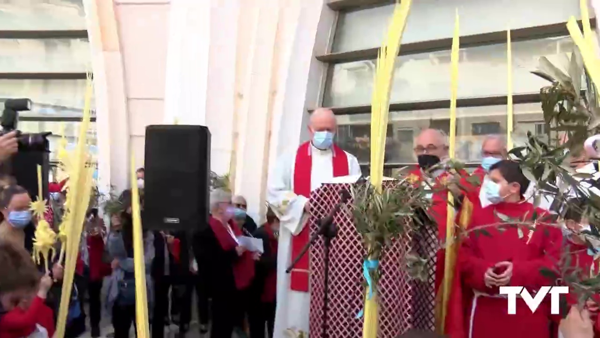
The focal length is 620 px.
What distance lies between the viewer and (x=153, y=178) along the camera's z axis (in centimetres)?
372

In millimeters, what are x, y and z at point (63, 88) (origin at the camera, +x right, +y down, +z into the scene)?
(-3973, -1356, 10422)

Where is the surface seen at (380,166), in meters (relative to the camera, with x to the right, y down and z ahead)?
(0.27, -0.01, 2.07)

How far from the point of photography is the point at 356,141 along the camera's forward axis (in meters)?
7.46

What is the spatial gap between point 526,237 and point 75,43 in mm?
9195

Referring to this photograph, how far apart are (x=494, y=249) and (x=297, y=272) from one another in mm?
1306

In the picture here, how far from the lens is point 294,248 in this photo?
12.3 ft

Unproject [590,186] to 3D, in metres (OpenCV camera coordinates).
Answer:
(0.72, 0.04, 1.54)

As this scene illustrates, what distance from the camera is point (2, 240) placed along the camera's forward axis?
2170 millimetres

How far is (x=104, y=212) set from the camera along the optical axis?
22.5ft

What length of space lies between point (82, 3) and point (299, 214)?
7984 mm

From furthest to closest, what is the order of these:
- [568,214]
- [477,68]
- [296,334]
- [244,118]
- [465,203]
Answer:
[244,118] > [477,68] > [296,334] > [465,203] > [568,214]

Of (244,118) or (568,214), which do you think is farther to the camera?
(244,118)

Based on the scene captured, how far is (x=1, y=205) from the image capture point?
3.45 meters

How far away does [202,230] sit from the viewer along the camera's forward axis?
4.18m

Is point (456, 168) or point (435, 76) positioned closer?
point (456, 168)

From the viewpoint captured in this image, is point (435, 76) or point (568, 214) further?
point (435, 76)

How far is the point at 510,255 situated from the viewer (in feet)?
9.14

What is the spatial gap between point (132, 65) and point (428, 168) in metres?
6.91

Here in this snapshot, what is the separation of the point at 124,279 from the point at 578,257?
12.9 feet

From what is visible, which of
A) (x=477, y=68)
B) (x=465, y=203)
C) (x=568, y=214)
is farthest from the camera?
(x=477, y=68)

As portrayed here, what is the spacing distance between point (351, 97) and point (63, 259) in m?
5.06

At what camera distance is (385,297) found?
2789mm
